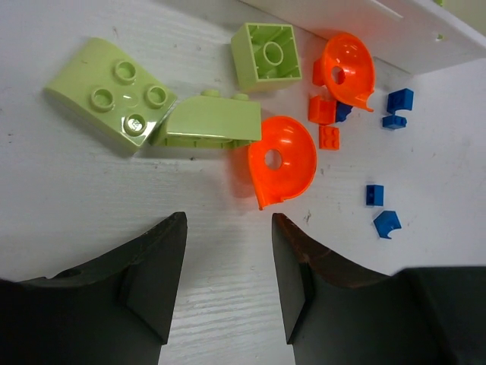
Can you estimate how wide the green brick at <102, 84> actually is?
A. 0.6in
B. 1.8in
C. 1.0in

B

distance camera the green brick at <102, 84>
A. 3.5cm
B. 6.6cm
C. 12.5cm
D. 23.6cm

C

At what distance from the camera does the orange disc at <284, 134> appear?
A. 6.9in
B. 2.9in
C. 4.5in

A

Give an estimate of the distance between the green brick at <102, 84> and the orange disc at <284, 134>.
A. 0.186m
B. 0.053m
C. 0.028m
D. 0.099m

D

